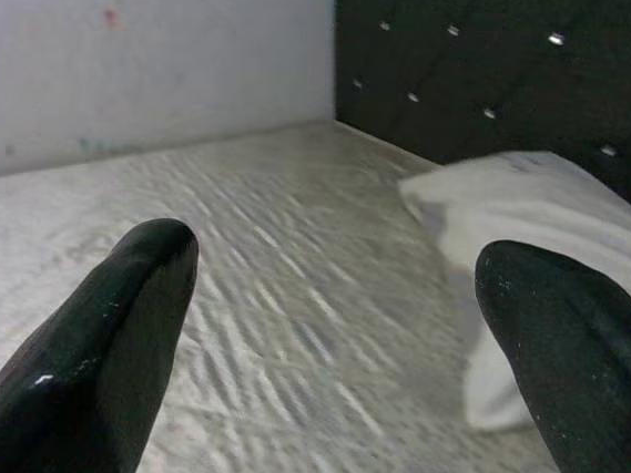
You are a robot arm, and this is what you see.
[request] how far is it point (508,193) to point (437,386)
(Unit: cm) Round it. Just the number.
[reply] 33
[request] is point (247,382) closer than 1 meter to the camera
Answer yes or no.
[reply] Yes.
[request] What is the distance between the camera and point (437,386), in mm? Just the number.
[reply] 575
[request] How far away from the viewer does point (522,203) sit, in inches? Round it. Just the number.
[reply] 27
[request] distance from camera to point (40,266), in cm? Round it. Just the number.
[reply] 82
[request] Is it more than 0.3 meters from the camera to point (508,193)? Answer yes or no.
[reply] Yes.
